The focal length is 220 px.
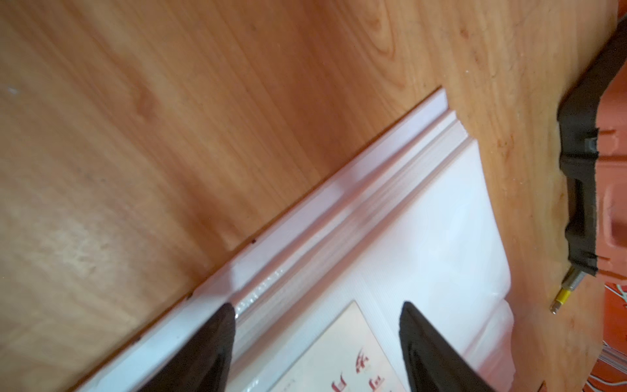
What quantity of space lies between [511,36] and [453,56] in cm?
7.6

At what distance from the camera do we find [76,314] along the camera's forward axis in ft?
0.271

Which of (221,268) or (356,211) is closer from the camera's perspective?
(221,268)

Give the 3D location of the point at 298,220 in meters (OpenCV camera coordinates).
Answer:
(-0.009, 0.015, 0.117)

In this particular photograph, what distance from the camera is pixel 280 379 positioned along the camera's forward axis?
0.115m

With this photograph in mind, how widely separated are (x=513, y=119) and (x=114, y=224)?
0.290 metres

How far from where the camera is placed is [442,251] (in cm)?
15.8

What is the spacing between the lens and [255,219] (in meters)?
0.107

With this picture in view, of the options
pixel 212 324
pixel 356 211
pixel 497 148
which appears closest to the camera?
pixel 212 324

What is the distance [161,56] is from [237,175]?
0.049 meters

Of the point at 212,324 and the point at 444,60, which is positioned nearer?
the point at 212,324

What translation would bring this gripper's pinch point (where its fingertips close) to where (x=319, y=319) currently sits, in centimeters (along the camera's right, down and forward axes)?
(0.2, 1.6, 2.6)

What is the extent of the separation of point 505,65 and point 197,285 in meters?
0.261

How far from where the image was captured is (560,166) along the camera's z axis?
25.9 cm

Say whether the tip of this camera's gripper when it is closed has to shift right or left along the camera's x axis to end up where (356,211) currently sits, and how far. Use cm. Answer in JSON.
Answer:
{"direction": "right", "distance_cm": 2.4}

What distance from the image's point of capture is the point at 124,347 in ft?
0.300

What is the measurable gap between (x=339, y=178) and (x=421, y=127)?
0.068m

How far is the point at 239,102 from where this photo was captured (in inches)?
3.75

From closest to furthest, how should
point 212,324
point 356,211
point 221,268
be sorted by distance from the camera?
point 212,324, point 221,268, point 356,211

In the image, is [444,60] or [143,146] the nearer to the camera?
[143,146]

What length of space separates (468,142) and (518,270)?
0.683 feet

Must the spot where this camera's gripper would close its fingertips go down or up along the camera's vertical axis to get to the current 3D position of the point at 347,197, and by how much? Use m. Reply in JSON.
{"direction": "up", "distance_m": 0.047}

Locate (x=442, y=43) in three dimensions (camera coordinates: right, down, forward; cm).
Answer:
(8.3, -9.0, 14.3)

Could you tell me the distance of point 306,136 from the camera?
0.366 feet

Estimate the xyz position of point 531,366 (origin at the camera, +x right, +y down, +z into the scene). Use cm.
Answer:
(34.6, 26.3, 35.0)

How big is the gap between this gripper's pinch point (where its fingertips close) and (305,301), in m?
0.024

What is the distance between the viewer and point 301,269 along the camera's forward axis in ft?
0.382
